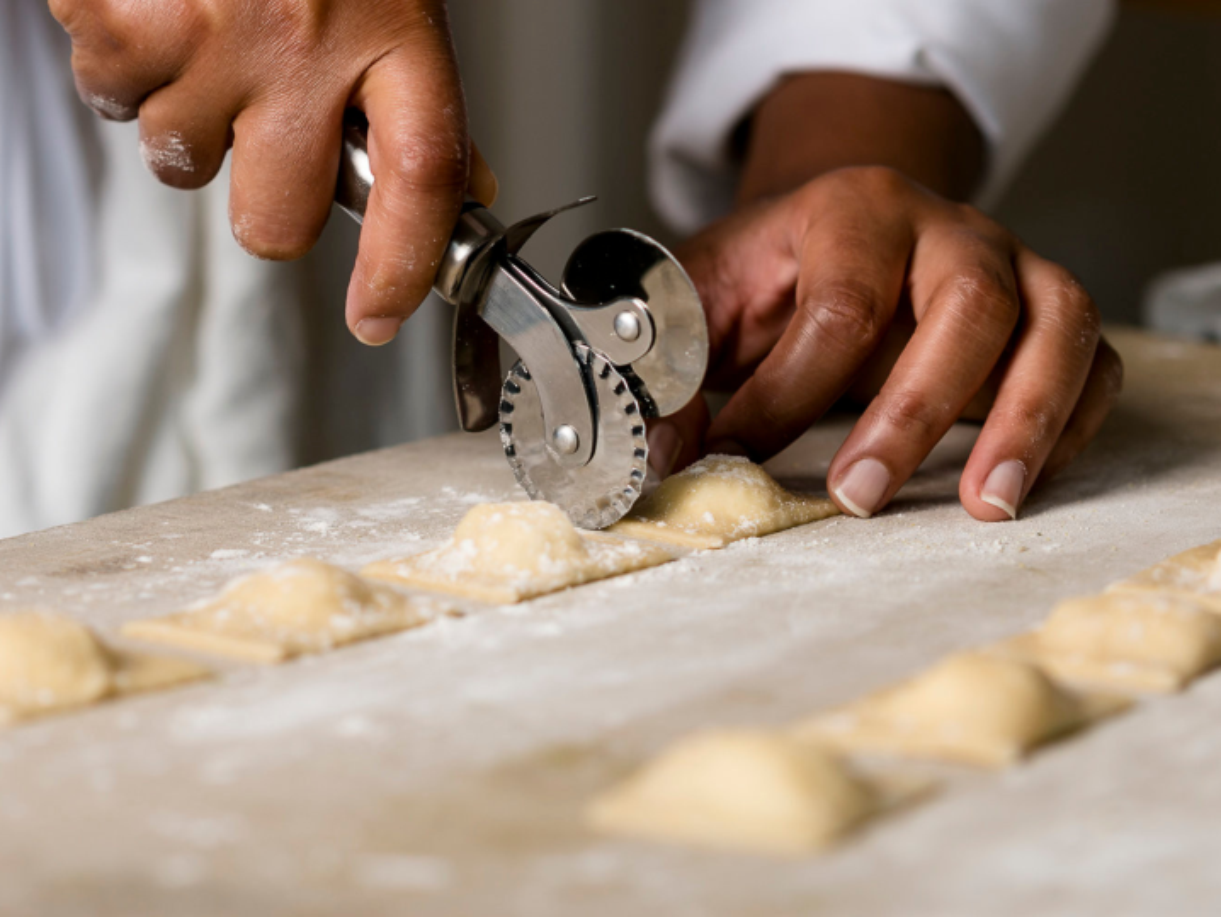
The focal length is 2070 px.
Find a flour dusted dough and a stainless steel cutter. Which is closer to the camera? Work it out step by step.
Flour dusted dough: at (963, 715), depth: about 37.9 cm
Stainless steel cutter: at (560, 347), depth: about 50.5 cm
Comparison: 37.9 < 50.5
Closer: flour dusted dough
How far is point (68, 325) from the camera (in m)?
0.74
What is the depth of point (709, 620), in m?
0.45
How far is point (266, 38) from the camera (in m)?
0.49
